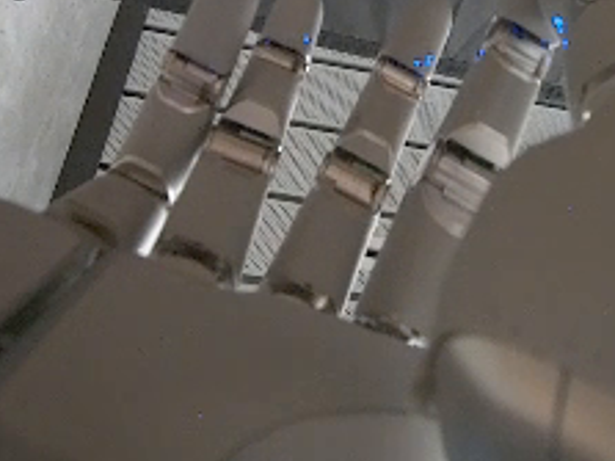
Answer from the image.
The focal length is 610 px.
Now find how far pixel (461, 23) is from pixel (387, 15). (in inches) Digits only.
3.5
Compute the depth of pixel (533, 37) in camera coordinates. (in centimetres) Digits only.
14.2
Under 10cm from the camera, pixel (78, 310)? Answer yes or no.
yes
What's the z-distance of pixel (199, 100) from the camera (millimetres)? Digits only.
141
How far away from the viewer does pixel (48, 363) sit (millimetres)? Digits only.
60
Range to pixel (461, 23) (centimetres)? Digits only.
69.3
